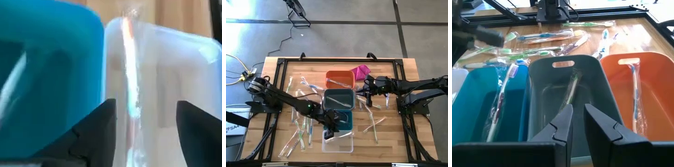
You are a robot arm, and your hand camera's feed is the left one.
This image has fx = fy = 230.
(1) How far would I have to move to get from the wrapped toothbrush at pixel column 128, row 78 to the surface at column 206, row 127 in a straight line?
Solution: roughly 11.2 cm
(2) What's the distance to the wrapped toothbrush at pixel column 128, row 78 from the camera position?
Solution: roughly 18.3 cm
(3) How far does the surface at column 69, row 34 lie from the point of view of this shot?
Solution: roughly 20.1 cm
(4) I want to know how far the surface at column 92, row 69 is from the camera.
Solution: roughly 19.1 cm
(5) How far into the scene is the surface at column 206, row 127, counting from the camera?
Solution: roughly 7.4 cm
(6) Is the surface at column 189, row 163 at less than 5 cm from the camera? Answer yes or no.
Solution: no
